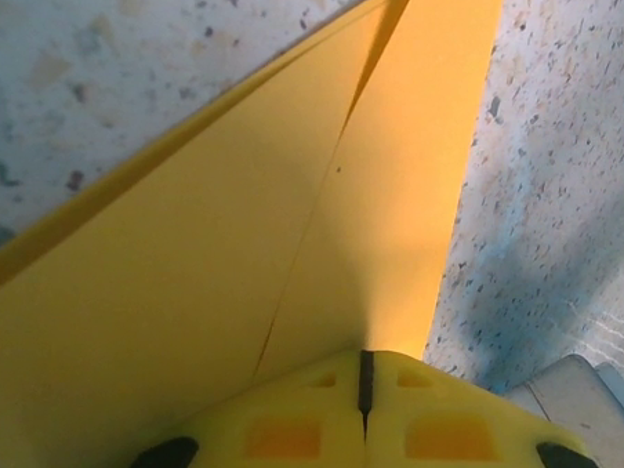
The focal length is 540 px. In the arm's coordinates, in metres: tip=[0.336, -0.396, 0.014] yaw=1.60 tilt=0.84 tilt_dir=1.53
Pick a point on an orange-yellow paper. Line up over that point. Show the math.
Orange-yellow paper: at (138, 308)
Spot straight below the gripper: (359, 376)
Gap right in the image: about -0.032 m
Gap up in the image: about 0.038 m
Image right, in the arm's axes = (cos(yaw), sin(yaw)) = (cos(1.60), sin(1.60)) = (-0.029, 1.000)
Image up, in the arm's axes = (-sin(yaw), cos(yaw)) = (-1.000, -0.029)
Move = gap right * image right + gap up * image up = -0.032 * (-0.029, 1.000) + 0.038 * (-1.000, -0.029) = (-0.037, -0.033) m
New position = tip + move = (0.336, -0.396) + (-0.037, -0.033) = (0.299, -0.429) m
Length of the move = sqrt((-0.037)^2 + (-0.033)^2) = 0.050 m
Lined up before the move (within 0.02 m)? 0.050 >= 0.02, so no
